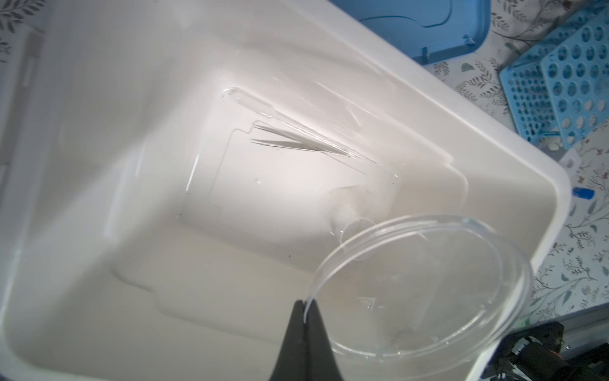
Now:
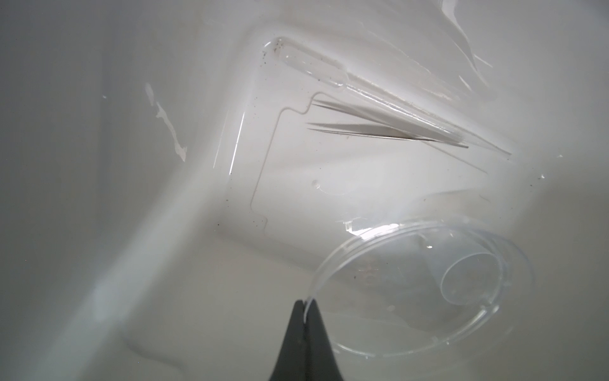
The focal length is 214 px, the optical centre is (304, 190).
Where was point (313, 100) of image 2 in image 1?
[254, 125]
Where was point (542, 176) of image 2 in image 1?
[396, 176]
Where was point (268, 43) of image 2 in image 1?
[225, 89]
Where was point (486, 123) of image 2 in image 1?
[359, 143]
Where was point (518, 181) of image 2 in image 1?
[385, 180]
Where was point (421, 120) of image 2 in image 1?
[321, 140]
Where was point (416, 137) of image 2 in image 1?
[320, 150]
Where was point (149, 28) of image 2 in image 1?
[146, 74]
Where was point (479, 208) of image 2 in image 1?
[366, 198]
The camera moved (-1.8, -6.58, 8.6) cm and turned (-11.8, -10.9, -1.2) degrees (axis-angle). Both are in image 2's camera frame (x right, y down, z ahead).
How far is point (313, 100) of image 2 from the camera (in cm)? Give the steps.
Match in image 1: (254, 125)
Lens distortion: small
Corrected for the turn = (254, 125) rotated by (11.8, 10.9, 1.2) degrees = (295, 75)
Parallax in y = 75 - 100 = -25 px
Pixels from centre = 75 - 190 = -115 px
Depth = (focal length · move down - pixels from centre · move ahead) / parallax = (214 · (-6.58) - (-115) · 8.6) / (-25) = (-1408.12 - (-989)) / (-25) = -419.12 / (-25) = 16.8 cm
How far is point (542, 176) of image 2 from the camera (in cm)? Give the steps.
Match in image 1: (396, 176)
Lens distortion: small
Corrected for the turn = (396, 176) rotated by (11.8, 10.9, 1.2) degrees = (455, 129)
Parallax in x = 455 - 542 = -87 px
Pixels from centre = 455 - 304 = 151 px
Depth = (focal length · move right - pixels from centre · move ahead) / parallax = (214 · (-1.8) - 151 · 8.6) / (-87) = (-385.2 - 1298.6) / (-87) = -1683.8 / (-87) = 19.4 cm
